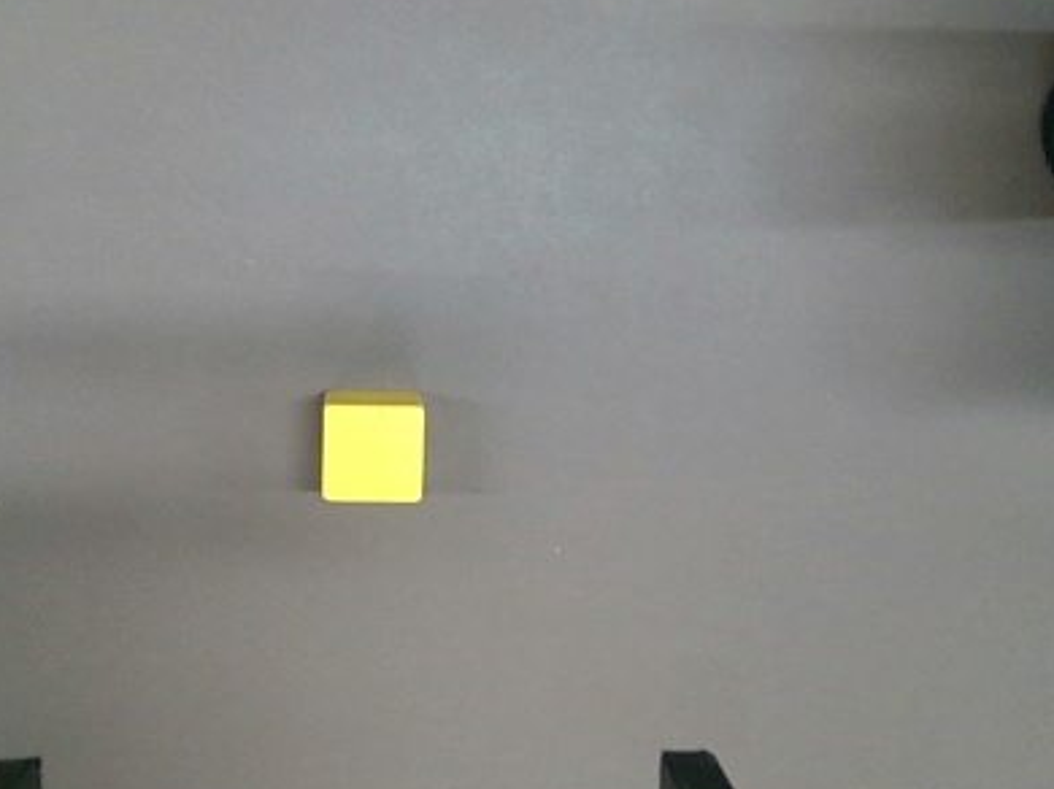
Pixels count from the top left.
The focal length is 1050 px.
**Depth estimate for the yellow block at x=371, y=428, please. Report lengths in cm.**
Approximately 51.6 centimetres.

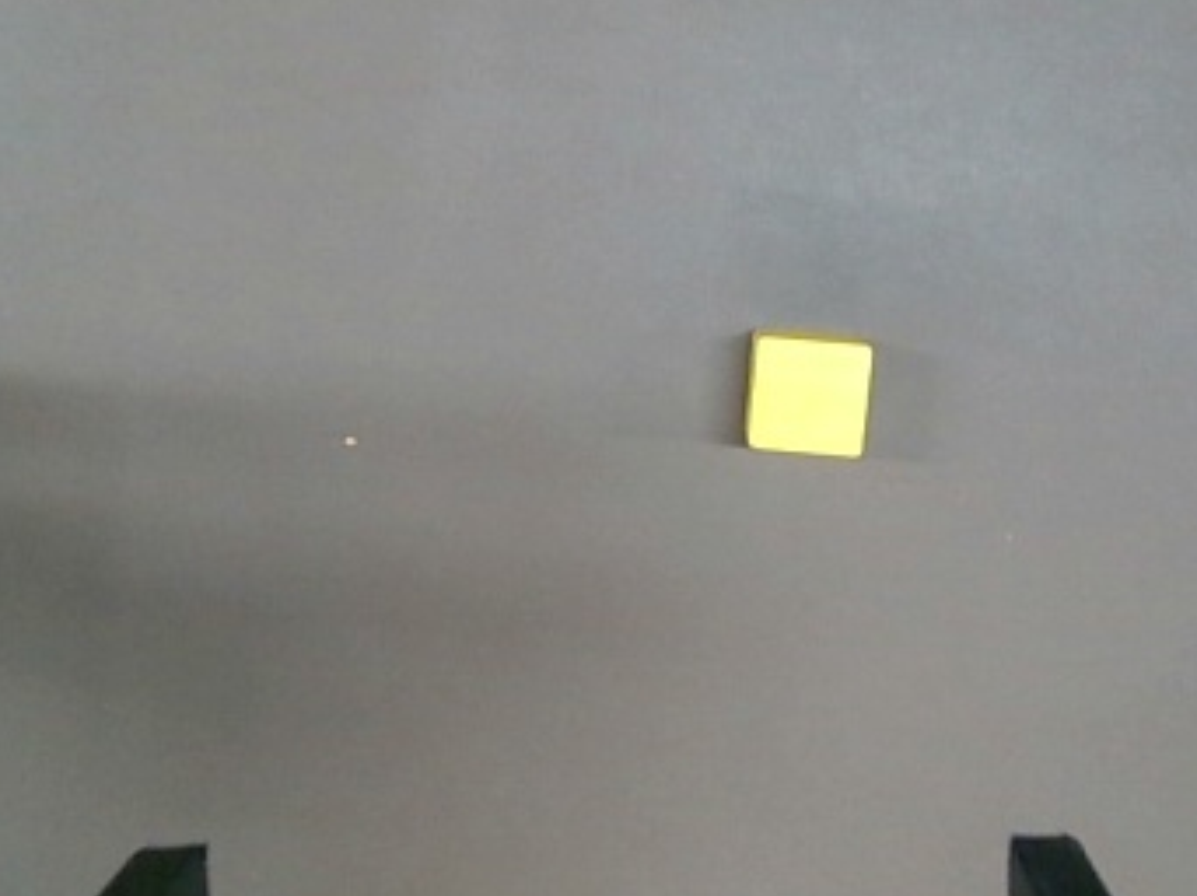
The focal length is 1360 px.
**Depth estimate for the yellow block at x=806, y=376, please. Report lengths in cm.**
Approximately 58.5 centimetres.

